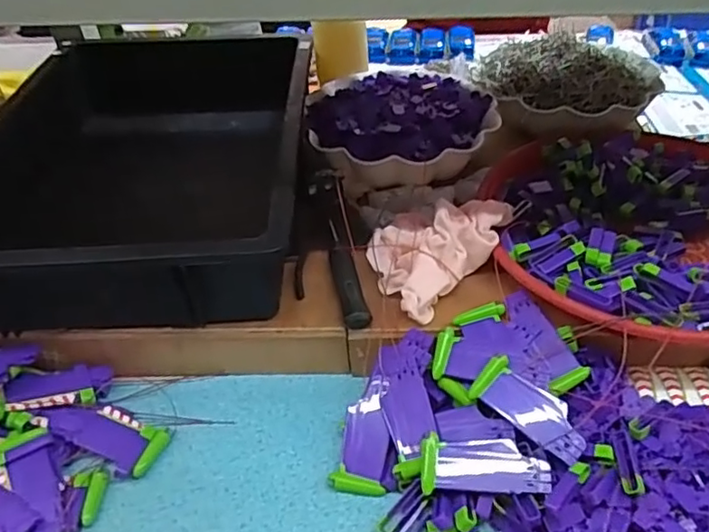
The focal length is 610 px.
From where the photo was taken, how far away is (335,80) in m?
0.753

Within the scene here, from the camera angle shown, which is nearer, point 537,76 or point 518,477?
point 518,477

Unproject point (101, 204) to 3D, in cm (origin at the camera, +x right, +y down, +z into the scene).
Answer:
(-29.8, -7.3, 73.9)

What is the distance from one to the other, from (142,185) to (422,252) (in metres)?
0.399

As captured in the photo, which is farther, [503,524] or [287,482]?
[287,482]

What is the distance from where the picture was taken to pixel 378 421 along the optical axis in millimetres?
474

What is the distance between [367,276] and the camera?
21.03 inches

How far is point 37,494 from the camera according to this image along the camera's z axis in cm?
45.3

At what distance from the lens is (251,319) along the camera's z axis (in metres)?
0.514

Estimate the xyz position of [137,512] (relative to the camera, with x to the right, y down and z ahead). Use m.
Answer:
(-0.161, 0.183, 0.461)

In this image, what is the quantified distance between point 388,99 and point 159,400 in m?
0.391

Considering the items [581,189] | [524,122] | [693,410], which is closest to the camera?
[693,410]

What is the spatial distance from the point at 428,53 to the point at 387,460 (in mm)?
824

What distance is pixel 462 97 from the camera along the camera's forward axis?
69.6 centimetres

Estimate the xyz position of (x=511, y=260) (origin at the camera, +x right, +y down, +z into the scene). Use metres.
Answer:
(0.134, -0.005, 0.509)

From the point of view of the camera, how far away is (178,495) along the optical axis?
46.8cm

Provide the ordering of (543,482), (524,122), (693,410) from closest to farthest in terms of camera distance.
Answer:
(543,482) < (693,410) < (524,122)

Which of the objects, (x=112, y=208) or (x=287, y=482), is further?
(x=112, y=208)

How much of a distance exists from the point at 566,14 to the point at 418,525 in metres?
0.991

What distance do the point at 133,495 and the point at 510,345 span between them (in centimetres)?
31.2

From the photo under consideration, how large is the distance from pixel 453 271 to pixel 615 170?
22.1 cm

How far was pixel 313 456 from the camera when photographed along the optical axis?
1.592 ft

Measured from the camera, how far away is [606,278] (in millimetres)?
476
